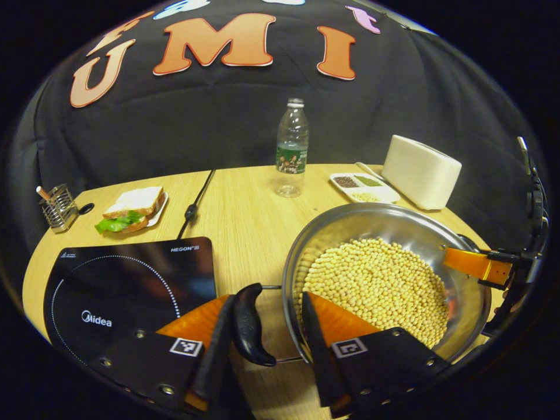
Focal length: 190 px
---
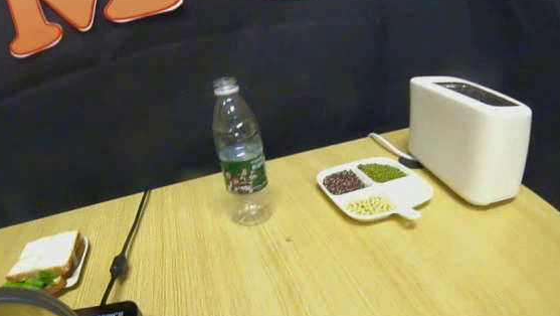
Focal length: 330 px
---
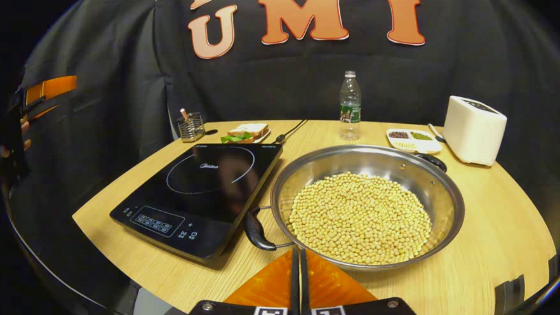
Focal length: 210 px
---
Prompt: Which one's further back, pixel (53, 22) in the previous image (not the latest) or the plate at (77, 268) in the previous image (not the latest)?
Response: Farther: pixel (53, 22) in the previous image (not the latest)

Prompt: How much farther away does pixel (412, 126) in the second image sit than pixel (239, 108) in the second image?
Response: Estimated 15.7 centimeters.

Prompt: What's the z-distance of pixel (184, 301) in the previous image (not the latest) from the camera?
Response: Maybe 33.1 centimeters.

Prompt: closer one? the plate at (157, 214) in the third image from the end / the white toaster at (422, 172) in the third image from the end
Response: That would be the plate.

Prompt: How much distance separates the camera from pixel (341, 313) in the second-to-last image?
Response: That's 29.8 centimeters.

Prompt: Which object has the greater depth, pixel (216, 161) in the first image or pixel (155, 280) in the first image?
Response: I think pixel (216, 161) in the first image.

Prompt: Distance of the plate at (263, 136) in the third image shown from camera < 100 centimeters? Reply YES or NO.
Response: YES

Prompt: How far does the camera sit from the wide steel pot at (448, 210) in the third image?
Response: Approximately 19.7 centimeters.

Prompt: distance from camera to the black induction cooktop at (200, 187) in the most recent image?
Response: The depth is 33.8 centimeters.

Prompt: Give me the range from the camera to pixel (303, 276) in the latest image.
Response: Close to 10.0 centimeters.

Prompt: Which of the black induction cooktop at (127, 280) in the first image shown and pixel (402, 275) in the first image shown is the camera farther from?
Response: Pixel (402, 275) in the first image shown lies farther out.

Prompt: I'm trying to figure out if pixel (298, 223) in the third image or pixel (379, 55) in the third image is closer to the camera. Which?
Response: Pixel (298, 223) in the third image is nearer.

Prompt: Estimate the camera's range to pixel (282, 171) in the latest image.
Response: Approximately 32.1 centimeters.

